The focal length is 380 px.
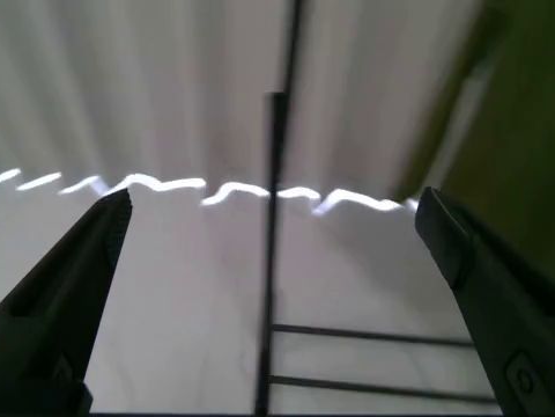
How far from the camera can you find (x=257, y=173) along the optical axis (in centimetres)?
138.2

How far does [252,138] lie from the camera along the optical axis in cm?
128.3

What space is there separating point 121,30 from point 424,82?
34.23 inches

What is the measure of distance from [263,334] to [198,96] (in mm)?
722

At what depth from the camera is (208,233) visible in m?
1.294

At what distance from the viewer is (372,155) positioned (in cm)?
129.8

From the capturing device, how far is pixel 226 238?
1.287m

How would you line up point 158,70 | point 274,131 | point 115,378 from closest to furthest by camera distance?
point 274,131 → point 115,378 → point 158,70

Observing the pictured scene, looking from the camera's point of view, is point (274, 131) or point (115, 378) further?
point (115, 378)

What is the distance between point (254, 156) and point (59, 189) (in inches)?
30.09

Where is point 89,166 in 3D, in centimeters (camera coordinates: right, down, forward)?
(-69.9, -15.8, 133.5)

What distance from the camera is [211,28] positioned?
1.017 m

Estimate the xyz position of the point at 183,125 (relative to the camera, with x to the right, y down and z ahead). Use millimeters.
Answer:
(-318, -278, 1237)

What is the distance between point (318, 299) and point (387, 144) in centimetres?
55.2

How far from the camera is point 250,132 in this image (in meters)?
1.267

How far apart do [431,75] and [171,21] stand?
0.737 meters

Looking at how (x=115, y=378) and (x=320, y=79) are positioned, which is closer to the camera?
(x=115, y=378)

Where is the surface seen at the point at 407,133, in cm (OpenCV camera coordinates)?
(40.9, -23.7, 122.9)

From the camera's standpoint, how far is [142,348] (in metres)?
0.970

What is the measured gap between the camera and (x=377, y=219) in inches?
54.76

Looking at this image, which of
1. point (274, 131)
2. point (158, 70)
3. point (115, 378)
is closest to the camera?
point (274, 131)

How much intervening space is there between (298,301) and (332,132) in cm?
53.9

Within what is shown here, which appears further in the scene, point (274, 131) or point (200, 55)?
point (200, 55)
